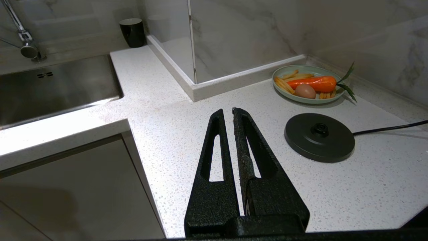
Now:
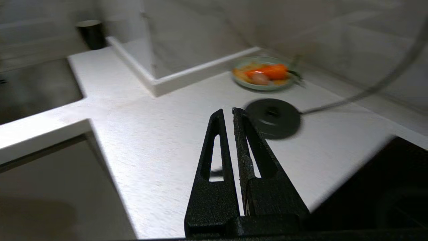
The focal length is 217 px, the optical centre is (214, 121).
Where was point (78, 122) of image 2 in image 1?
[116, 122]
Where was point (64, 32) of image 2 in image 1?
[107, 29]
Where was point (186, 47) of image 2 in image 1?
[228, 52]
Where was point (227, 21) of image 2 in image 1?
[274, 27]
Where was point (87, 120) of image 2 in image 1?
[125, 121]
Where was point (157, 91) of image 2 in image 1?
[196, 96]
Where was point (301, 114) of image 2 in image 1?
[354, 135]
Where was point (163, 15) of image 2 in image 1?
[209, 19]
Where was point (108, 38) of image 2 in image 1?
[148, 37]
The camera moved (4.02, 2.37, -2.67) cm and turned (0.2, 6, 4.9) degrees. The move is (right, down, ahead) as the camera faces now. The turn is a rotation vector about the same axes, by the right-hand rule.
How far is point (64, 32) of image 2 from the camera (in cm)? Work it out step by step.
Match in image 1: (107, 29)
Lens distortion: small
Corrected for the turn = (107, 29) rotated by (-0.2, -6, -4.9) degrees = (69, 35)
Parallax in x = 69 - 64 = 5 px, too small to triangulate
Depth by eye ≈ 87.1 cm
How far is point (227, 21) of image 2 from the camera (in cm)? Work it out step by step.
Match in image 1: (274, 27)
Lens distortion: small
Corrected for the turn = (274, 27) rotated by (-0.2, -6, -4.9) degrees = (242, 26)
Parallax in x = 242 - 227 = 15 px
Pixels from centre = 242 - 214 = 28 px
Depth = (focal length * move right - pixels from centre * move ahead) / parallax = (217 * 4.02 - 28 * (-2.67)) / 15 = (872.34 - (-74.76)) / 15 = 947.1 / 15 = 63.1 cm
